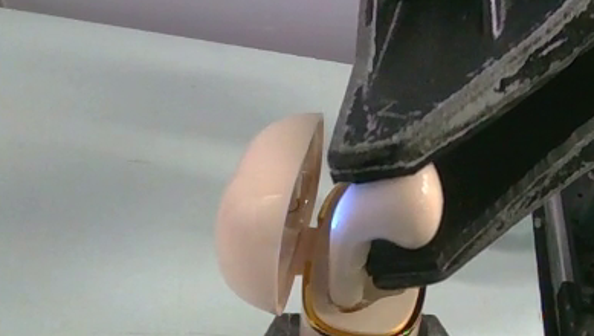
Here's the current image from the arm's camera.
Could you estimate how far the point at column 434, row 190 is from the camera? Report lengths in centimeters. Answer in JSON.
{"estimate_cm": 10.2}

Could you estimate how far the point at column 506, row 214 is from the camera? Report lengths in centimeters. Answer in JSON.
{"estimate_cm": 11.0}

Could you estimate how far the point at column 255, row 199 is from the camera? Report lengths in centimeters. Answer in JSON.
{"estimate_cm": 11.9}

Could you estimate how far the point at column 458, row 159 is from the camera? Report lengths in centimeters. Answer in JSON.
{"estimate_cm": 11.5}

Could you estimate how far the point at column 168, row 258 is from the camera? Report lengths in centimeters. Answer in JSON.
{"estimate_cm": 57.2}

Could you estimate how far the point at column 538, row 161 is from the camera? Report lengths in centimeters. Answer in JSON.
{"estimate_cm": 11.3}

